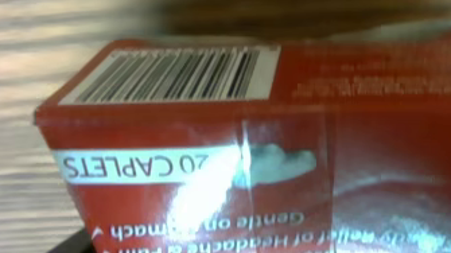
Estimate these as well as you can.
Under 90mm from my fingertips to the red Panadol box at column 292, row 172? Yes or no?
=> Yes.
